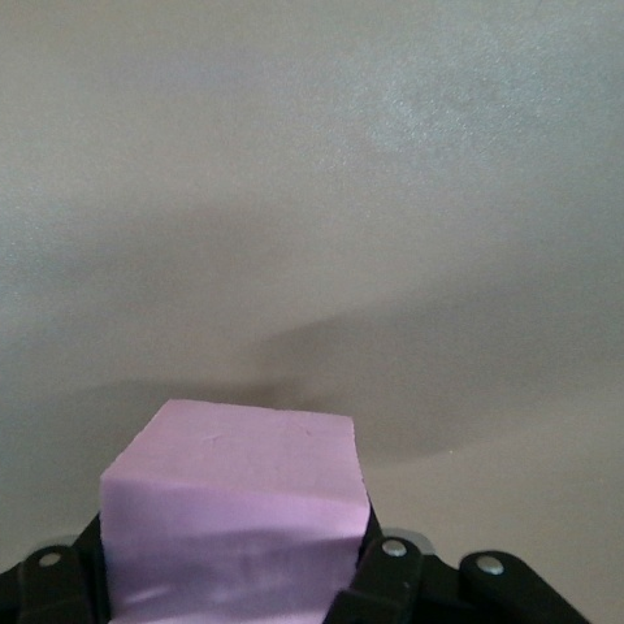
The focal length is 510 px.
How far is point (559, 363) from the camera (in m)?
0.23
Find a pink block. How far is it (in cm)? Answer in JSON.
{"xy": [235, 507], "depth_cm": 11.5}
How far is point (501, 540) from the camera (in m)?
0.25
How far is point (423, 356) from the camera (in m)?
0.23
